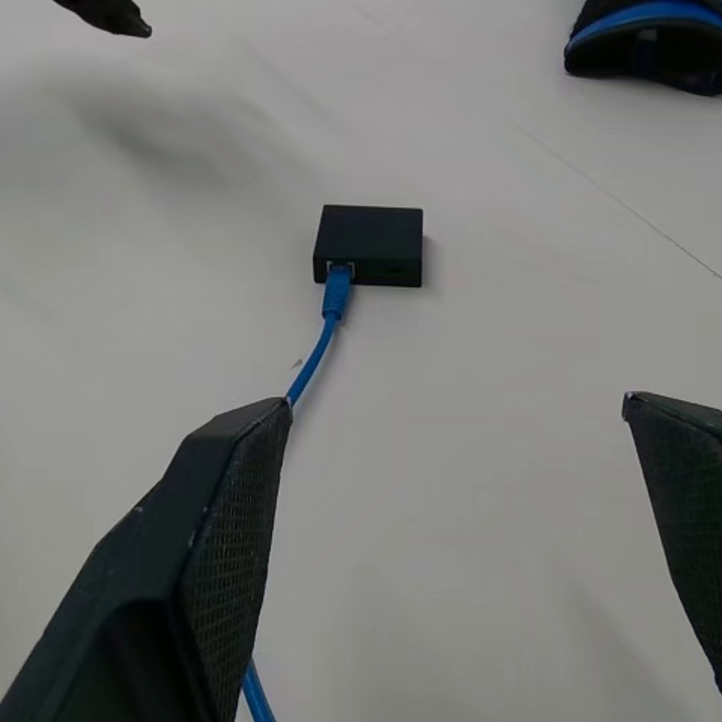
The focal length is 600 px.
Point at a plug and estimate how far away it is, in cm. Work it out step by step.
Pixel: (375, 241)
Edges: (317, 243), (422, 248)
Apparent span = √((422 − 317)² + (248 − 243)²) = 105 px
Actual span ≈ 5.1 cm
Depth = focal length × actual span ÷ apparent span = 600 × 5.1 ÷ 105 = 29.1 cm
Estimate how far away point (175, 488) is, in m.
0.069
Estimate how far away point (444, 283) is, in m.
0.297
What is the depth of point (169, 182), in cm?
33.8
